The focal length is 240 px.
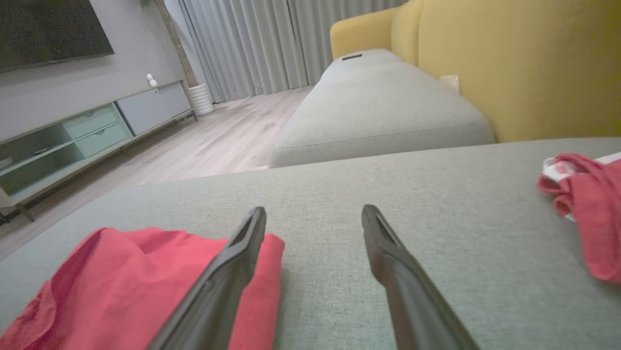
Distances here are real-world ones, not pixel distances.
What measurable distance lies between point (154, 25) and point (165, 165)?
2280 mm

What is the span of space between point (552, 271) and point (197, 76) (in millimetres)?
4256

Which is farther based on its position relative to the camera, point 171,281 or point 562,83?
point 562,83

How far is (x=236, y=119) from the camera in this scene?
2604 millimetres

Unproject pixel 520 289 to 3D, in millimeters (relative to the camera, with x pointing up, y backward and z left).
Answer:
(-65, -157, -143)

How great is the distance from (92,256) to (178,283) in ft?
0.352

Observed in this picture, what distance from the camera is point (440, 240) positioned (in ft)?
0.664

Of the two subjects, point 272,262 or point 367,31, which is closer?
point 272,262

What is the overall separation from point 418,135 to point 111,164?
2.611 meters

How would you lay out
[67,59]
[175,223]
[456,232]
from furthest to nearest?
[67,59]
[175,223]
[456,232]

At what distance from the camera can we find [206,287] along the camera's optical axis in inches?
2.68

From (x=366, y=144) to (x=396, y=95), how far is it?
0.818ft

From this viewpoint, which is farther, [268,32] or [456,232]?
[268,32]

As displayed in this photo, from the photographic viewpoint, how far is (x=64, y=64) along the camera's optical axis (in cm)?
188.4

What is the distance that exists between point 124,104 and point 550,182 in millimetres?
2718

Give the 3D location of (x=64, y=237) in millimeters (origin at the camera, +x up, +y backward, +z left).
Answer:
(-71, -370, 398)

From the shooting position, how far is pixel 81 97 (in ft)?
6.610

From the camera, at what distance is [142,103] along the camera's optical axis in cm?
221.7

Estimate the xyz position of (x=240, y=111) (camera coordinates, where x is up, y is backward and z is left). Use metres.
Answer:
(1.030, -2.961, 0.872)

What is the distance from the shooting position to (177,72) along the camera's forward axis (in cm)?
317.8

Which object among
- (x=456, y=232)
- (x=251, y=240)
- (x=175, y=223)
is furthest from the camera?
(x=175, y=223)

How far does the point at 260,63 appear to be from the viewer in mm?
3518

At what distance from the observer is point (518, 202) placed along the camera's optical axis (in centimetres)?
22.3
